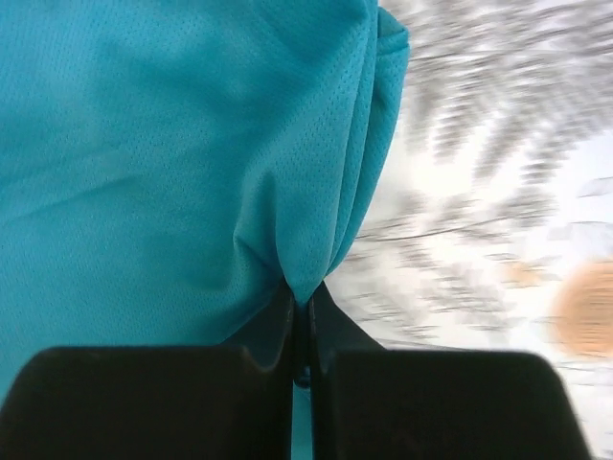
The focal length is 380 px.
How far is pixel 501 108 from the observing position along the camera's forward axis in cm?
14.8

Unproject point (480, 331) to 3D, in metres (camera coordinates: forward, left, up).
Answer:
(0.170, -0.079, -0.044)

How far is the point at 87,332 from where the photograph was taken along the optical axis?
0.500ft

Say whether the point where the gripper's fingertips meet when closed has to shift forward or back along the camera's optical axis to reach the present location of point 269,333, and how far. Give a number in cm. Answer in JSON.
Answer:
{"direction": "back", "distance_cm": 6.3}

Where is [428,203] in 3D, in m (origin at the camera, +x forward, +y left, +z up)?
(0.156, -0.050, 0.013)

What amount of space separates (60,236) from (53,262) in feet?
0.037

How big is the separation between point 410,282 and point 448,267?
0.058 ft

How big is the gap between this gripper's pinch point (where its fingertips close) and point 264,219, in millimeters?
31

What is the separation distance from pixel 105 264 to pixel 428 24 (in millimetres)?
155

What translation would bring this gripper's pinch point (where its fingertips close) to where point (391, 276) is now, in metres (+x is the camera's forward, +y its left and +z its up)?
(0.013, -0.038, 0.001)

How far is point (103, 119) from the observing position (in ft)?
0.442

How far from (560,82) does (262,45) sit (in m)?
0.117

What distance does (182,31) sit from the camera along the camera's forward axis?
12.8cm

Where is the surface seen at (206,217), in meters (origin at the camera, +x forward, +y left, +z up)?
(0.144, 0.038, 0.007)

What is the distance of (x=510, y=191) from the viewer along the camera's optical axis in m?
0.156

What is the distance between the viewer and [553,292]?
0.549ft

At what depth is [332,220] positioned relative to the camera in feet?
0.401

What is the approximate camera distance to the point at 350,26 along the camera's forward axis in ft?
0.383

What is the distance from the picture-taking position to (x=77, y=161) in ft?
0.455

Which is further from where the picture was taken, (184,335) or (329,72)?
(184,335)

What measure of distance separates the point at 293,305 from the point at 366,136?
0.063 meters

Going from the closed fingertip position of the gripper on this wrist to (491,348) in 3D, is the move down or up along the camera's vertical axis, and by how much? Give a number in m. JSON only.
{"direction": "down", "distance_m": 0.033}

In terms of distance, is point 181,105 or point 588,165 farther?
point 588,165

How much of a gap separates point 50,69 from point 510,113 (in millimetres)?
172

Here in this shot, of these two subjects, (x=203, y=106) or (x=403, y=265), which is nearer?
(x=203, y=106)
